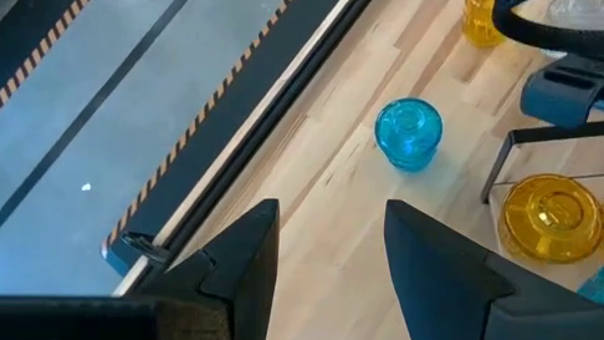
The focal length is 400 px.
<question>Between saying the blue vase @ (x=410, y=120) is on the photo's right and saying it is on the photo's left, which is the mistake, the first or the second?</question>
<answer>the second</answer>
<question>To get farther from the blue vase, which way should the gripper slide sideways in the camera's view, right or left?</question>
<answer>left</answer>
